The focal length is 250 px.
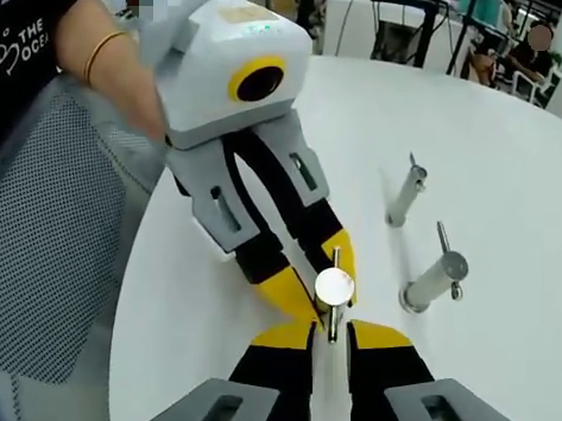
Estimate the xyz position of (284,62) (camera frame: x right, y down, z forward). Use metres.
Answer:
(-0.001, -0.063, 0.094)

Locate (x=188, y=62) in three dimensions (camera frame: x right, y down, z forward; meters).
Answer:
(-0.039, -0.058, 0.083)

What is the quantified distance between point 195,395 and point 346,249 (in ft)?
0.382

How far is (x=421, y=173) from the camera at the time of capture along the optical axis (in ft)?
0.508

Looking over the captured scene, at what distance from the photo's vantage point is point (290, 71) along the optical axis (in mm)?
102

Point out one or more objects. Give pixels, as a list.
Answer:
- mesh-backed chair [43, 265]

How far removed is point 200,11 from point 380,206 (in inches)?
8.09

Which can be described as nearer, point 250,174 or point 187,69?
point 187,69

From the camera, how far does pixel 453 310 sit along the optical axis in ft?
0.501

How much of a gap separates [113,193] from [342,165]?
0.861 ft

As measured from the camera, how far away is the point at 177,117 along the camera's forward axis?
0.100 m

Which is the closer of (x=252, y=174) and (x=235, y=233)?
(x=235, y=233)

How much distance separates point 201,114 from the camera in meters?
0.102

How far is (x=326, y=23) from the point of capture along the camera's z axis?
152.1 cm

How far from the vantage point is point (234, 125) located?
0.126 metres

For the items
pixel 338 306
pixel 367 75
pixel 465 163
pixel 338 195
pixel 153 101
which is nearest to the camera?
pixel 338 306

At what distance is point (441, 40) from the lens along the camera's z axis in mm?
1250

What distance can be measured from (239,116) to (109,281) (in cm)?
24.5
